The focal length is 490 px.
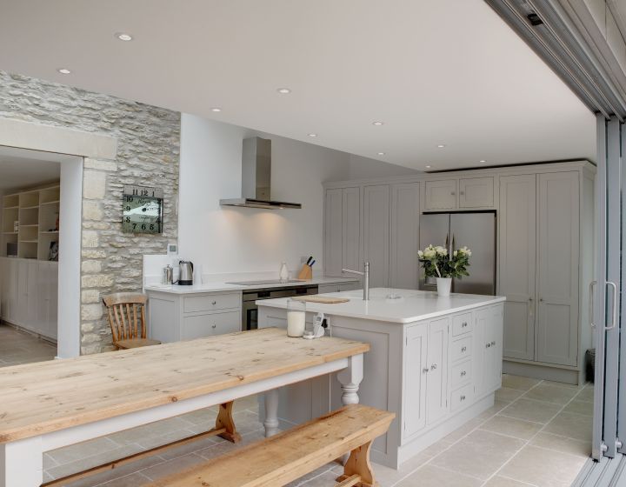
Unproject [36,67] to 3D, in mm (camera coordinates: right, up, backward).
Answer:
(-1483, 943, -2623)

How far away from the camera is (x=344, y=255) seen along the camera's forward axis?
708cm

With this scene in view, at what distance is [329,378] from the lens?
3283 millimetres

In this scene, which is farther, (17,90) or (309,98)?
(17,90)

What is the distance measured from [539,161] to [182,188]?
3934 millimetres

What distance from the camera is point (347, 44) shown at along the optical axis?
2.33 metres

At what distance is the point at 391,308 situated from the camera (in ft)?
11.4

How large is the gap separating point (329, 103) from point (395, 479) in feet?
7.90

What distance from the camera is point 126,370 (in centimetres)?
220

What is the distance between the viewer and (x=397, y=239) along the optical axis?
6430 mm

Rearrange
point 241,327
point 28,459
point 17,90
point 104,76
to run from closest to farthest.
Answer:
point 28,459 < point 104,76 < point 17,90 < point 241,327

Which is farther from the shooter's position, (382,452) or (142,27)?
(382,452)

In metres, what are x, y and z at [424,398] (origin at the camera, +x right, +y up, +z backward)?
(0.74, -1.03, -3.26)

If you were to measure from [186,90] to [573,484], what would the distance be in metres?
3.28

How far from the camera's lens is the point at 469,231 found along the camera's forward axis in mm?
5680

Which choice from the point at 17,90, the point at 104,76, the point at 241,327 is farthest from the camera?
the point at 241,327

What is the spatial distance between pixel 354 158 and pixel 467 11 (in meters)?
5.92

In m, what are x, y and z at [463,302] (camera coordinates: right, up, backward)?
(1.23, -0.48, -3.98)

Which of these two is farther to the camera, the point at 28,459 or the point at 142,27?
the point at 142,27

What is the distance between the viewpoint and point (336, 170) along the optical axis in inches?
301

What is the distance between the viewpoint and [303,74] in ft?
9.09

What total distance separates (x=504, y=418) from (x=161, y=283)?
3.61 metres

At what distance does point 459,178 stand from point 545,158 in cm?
102
